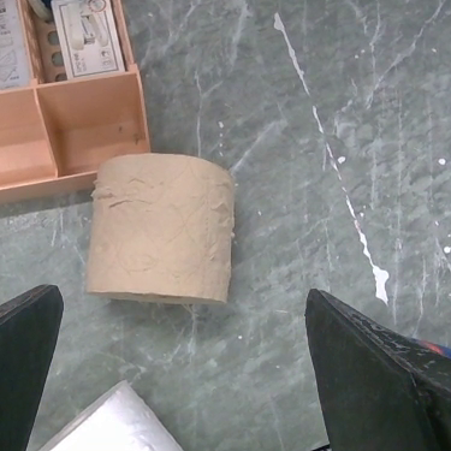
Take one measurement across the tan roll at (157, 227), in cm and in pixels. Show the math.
Real size ≈ 10.8 cm
Edges: (92, 224), (230, 232)
Size in the image = √((230 - 92)² + (232 - 224)²) = 138 px
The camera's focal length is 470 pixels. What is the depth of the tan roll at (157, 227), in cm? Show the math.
Depth = focal length × real size / size in the image = 470 × 10.8 / 138 = 36.8 cm
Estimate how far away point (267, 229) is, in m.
0.462
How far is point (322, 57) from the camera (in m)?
0.504
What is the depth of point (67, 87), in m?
0.376
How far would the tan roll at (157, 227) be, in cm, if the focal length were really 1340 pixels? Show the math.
Depth = focal length × real size / size in the image = 1340 × 10.8 / 138 = 104.9 cm
